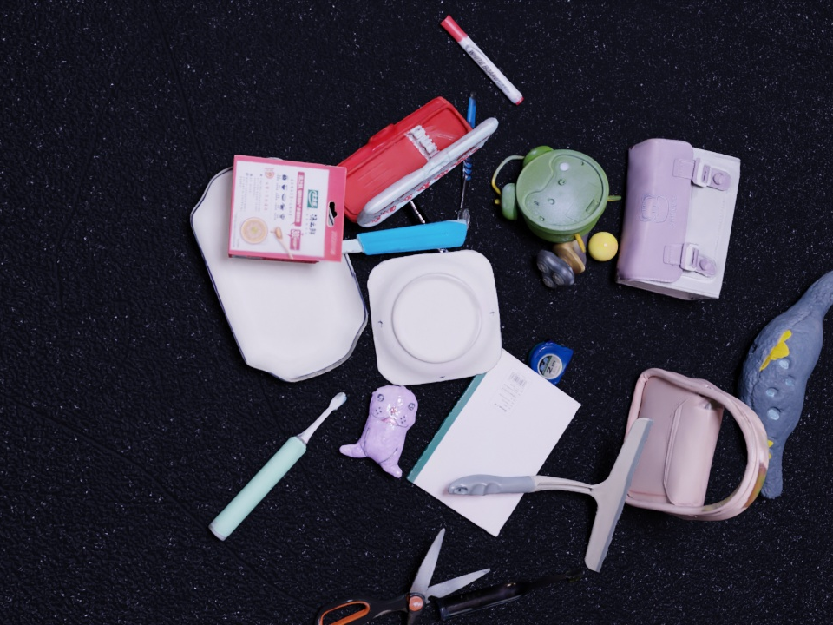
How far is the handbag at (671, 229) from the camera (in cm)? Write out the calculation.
Edge pixels: (686, 141), (661, 294)
Actual span parallel to the image plane ≈ 21.2 cm
Span in the image = √((686 - 661)² + (294 - 141)²) = 155 px
Focal length ≈ 800 px
Depth = focal length · actual span / span in the image = 800 · 21.2 / 155 = 109.4 cm
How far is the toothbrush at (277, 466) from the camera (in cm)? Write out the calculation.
Edge pixels: (346, 394), (213, 535)
Actual span parallel to the image plane ≈ 23.4 cm
Span in the image = √((346 - 213)² + (535 - 394)²) = 194 px
Depth = focal length · actual span / span in the image = 800 · 23.4 / 194 = 96.5 cm
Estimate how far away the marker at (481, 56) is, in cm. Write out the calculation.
Edge pixels: (444, 19), (520, 103)
Actual span parallel to the image plane ≈ 14.9 cm
Span in the image = √((520 - 444)² + (103 - 19)²) = 113 px
Depth = focal length · actual span / span in the image = 800 · 14.9 / 113 = 105.5 cm
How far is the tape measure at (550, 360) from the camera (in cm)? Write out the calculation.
Edge pixels: (530, 350), (566, 368)
Actual span parallel to the image plane ≈ 5.4 cm
Span in the image = √((566 - 530)² + (368 - 350)²) = 40 px
Depth = focal length · actual span / span in the image = 800 · 5.4 / 40 = 108.0 cm
